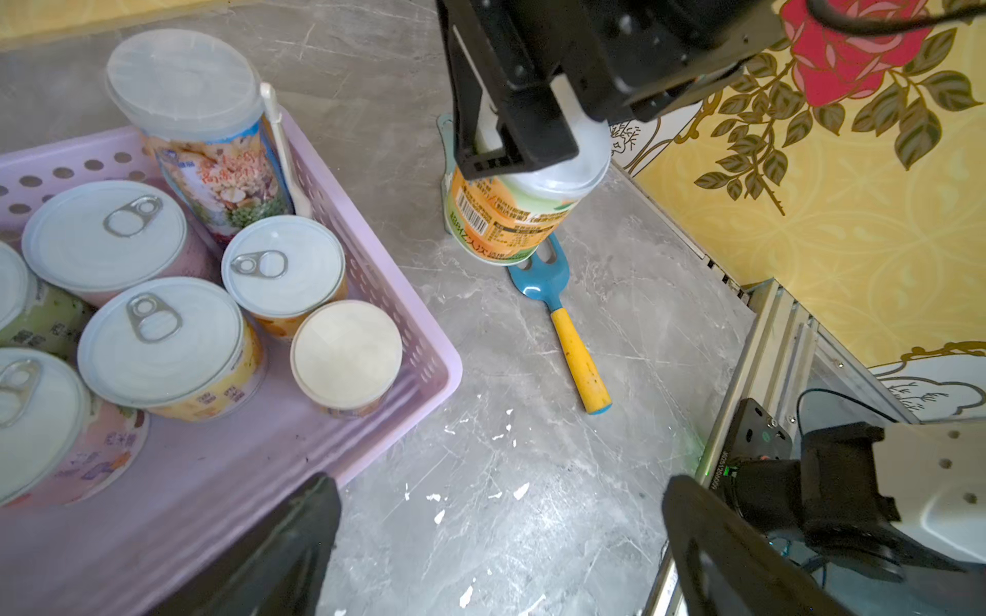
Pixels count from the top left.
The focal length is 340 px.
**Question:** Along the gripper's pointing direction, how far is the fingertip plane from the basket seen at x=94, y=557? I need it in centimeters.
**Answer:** That'd be 5.5 centimeters.

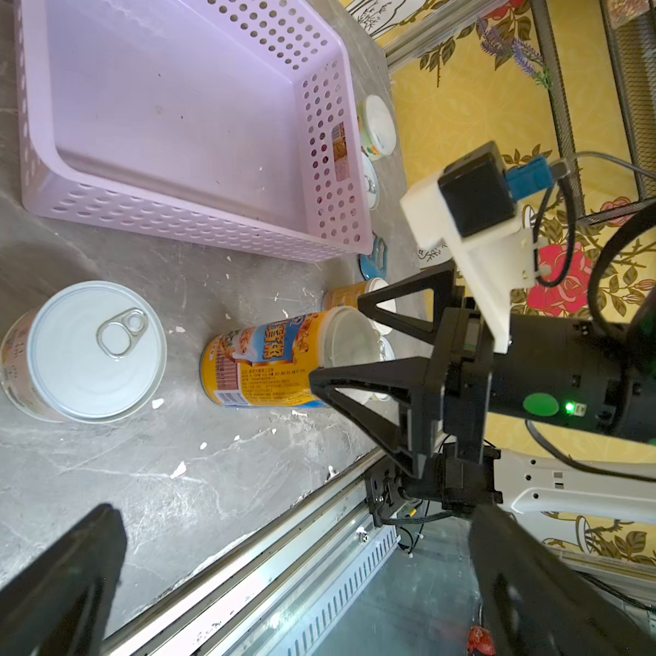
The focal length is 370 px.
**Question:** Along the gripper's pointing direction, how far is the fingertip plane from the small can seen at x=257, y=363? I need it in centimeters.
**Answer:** That'd be 17.3 centimeters.

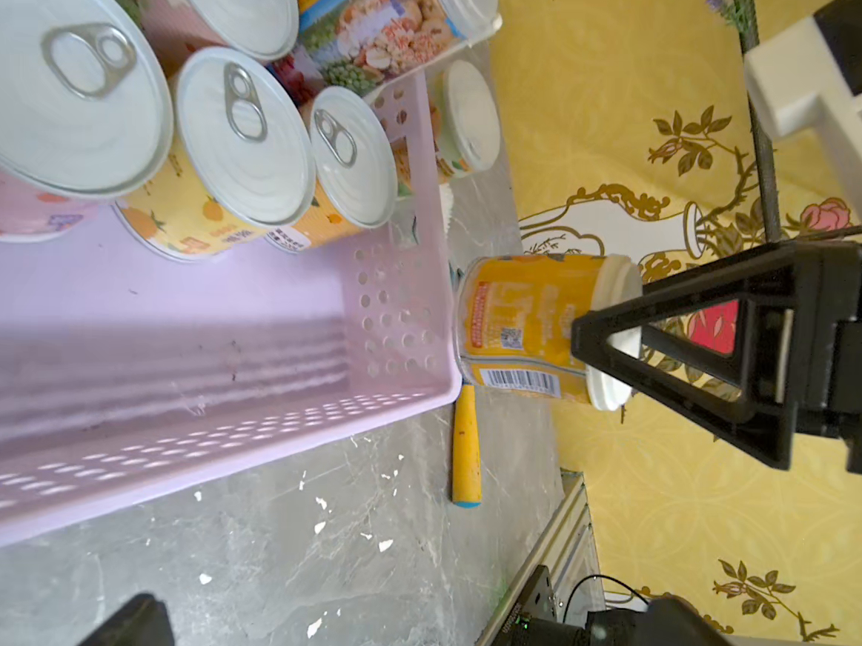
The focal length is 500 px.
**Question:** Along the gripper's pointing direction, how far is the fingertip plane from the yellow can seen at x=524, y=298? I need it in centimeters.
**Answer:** That'd be 14.3 centimeters.

